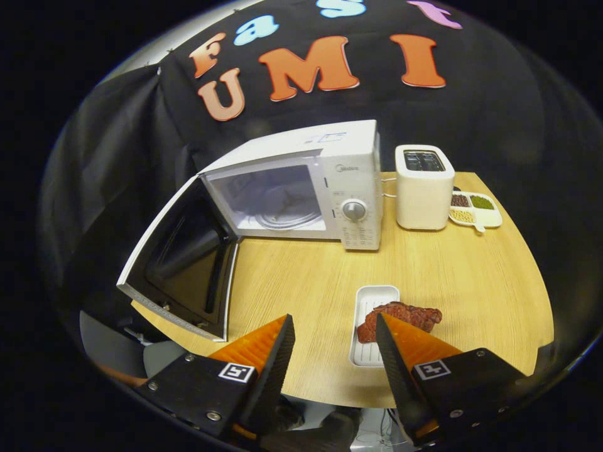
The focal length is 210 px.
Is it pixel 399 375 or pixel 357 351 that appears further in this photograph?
pixel 357 351

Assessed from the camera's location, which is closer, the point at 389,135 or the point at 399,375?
the point at 399,375

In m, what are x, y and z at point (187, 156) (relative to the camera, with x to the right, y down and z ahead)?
(-0.721, -0.490, 1.068)

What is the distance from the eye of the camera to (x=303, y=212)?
21.44 inches

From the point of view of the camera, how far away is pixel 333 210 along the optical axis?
366 mm

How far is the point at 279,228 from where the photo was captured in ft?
1.744

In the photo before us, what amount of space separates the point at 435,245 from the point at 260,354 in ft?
1.395

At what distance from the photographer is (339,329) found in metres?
0.303

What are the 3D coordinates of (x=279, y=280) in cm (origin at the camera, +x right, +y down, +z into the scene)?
(-5.1, 13.7, 43.5)

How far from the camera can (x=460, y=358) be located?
5.0 centimetres

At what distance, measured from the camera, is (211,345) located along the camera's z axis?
33.5 cm

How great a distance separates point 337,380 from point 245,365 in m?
0.260

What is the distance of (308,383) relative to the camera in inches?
9.25

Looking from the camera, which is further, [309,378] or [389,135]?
[389,135]

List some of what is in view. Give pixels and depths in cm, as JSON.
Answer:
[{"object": "white toaster", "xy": [423, 188], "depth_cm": 34.7}, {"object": "white microwave", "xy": [326, 188], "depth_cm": 35.5}, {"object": "light wooden worktop", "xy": [458, 276], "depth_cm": 29.6}, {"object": "small white ridged rectangular tray", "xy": [371, 298], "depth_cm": 31.3}]

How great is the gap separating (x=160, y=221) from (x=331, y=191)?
30.3cm

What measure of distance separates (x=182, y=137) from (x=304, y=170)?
111.1 centimetres

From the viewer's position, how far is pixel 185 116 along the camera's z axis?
0.868 metres
